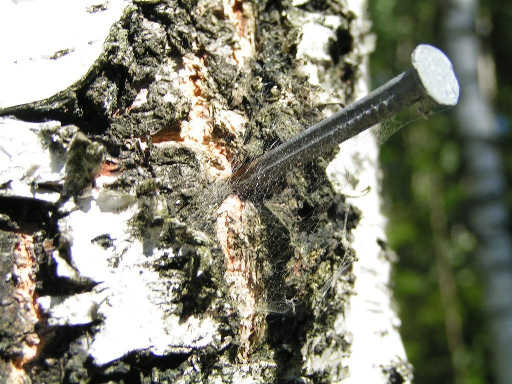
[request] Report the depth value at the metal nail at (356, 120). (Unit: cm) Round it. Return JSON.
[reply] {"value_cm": 12}
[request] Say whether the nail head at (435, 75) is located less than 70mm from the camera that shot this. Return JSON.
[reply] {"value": false}
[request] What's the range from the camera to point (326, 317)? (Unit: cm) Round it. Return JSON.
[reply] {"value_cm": 14}
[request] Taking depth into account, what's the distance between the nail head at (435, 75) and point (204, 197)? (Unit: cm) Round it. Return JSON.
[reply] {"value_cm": 5}
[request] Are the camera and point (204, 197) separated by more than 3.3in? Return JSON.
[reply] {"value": true}
